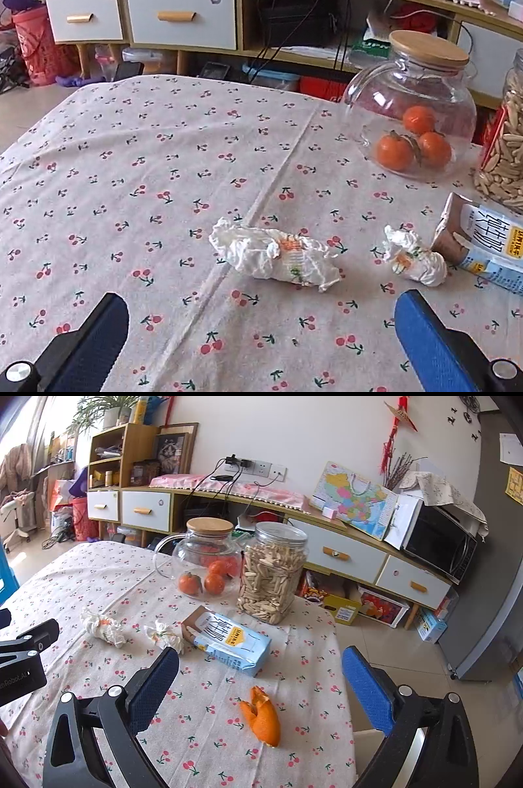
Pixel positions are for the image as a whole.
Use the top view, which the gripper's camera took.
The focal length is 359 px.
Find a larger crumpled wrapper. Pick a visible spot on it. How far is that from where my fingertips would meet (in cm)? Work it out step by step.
Where the fingertips would meet: pixel (261, 294), depth ≈ 13.1 cm
Larger crumpled wrapper: pixel (275, 256), depth ≈ 23.9 cm
Ahead = object depth − fingertip depth = 23.9 − 13.1 = 10.8 cm
Right of the fingertips ≈ 1.0 cm
Down from the fingertips ≈ 0.2 cm
Straight-line distance = √(ahead² + right² + down²) = √(10.8² + 1.0² + 0.2²) = 10.8 cm
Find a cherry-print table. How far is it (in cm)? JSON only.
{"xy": [153, 165], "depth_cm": 34.8}
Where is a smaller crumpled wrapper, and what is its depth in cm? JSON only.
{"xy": [414, 256], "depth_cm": 24.1}
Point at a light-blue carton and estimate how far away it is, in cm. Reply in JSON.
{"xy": [501, 251], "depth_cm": 24.1}
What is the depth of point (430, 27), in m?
0.745
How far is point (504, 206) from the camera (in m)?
0.310
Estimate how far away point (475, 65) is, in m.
0.690
